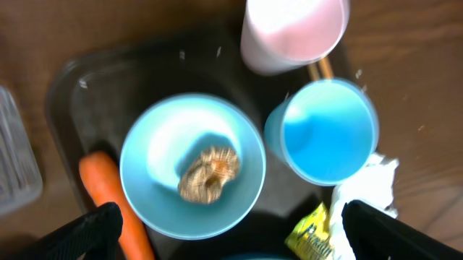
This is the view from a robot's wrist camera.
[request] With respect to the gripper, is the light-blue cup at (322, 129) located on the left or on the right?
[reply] For the light-blue cup at (322, 129), it's right.
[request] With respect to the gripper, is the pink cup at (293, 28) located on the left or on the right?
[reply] For the pink cup at (293, 28), it's right.
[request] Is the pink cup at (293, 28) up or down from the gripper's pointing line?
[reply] Move up.
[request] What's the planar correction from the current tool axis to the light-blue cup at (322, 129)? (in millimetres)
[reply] You'd move 87 mm right and 27 mm down.
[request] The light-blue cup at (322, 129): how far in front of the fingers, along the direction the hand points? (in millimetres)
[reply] 135 mm more.
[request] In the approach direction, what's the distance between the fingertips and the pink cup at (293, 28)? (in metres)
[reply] Close to 0.129 m.
